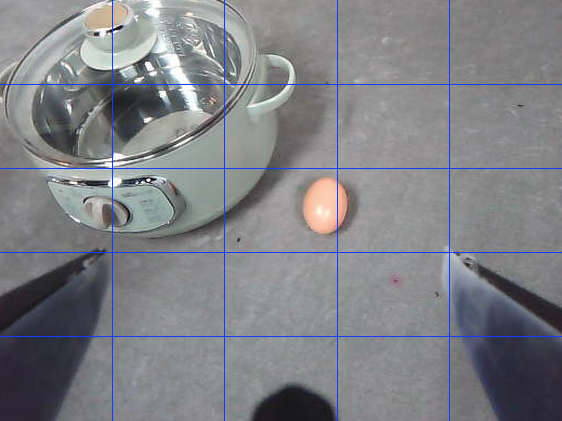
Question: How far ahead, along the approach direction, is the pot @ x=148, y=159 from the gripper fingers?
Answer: Something like 10.1 inches.

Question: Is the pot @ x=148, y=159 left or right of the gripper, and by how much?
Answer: About 4.4 inches to the left.

